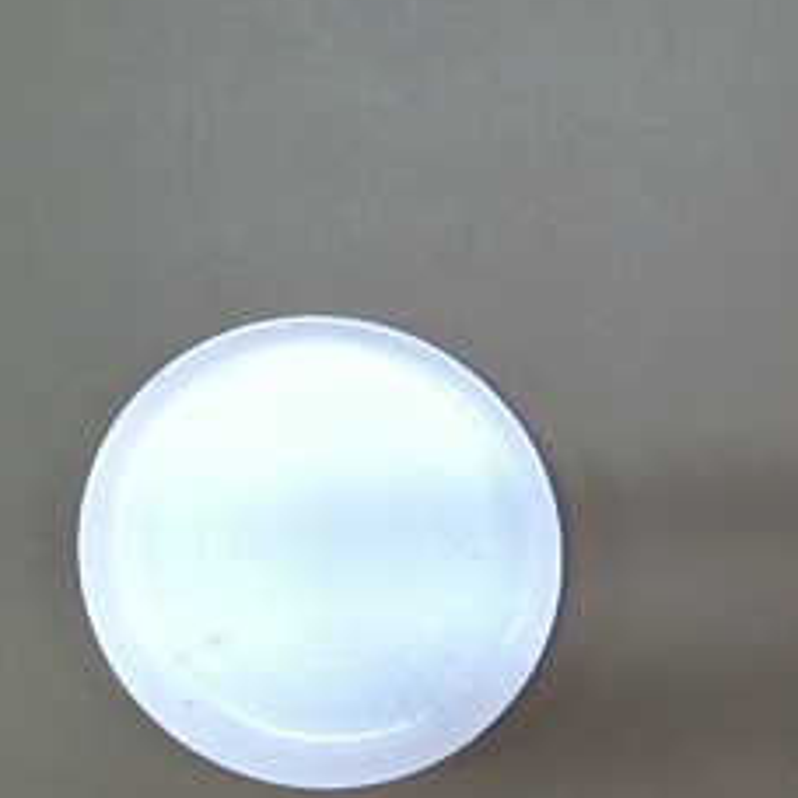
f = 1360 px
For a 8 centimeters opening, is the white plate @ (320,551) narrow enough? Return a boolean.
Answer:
False
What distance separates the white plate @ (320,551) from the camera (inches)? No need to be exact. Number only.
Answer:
21
